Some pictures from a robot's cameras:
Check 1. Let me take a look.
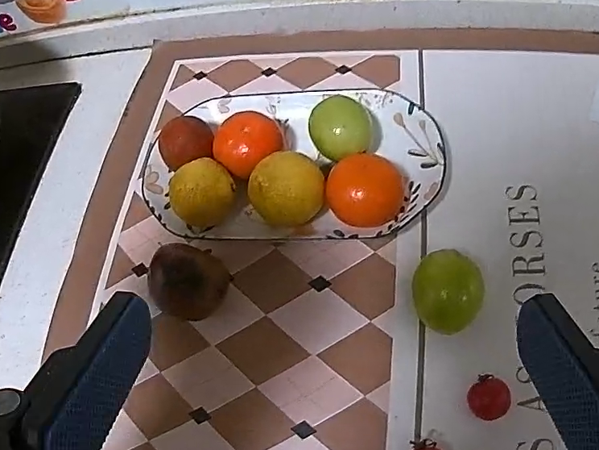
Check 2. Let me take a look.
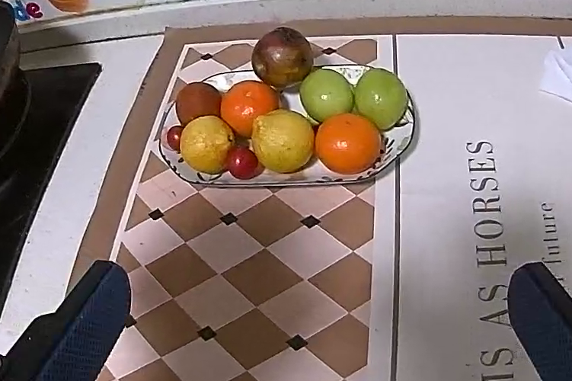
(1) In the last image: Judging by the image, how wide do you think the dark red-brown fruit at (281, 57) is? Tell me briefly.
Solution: Maybe 65 mm.
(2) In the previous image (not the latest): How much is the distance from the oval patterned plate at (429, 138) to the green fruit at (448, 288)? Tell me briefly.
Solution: Around 150 mm.
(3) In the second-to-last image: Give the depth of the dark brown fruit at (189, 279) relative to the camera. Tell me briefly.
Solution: It's about 352 mm away.
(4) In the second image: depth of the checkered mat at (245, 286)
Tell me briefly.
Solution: It's 418 mm away.
